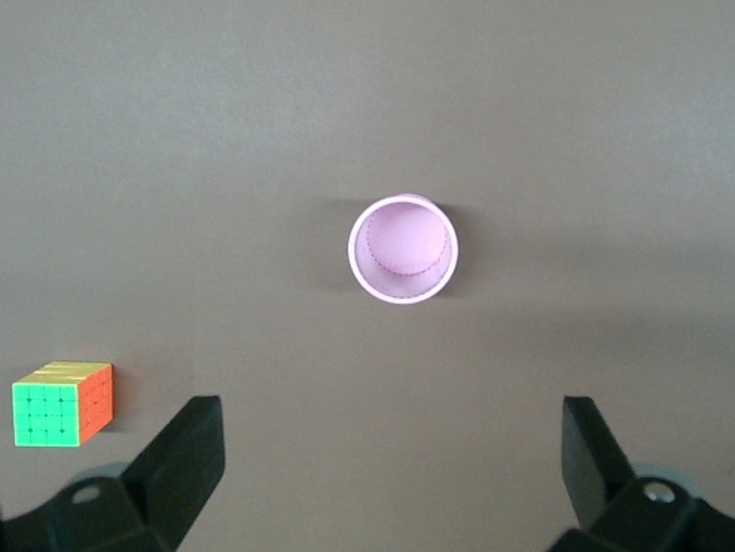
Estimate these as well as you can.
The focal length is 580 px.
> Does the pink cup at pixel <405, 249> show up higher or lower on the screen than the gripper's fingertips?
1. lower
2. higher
2.
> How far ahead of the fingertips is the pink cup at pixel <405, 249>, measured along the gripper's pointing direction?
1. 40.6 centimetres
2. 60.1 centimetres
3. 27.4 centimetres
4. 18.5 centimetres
1.
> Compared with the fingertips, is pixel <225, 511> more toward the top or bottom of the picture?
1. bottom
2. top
1.
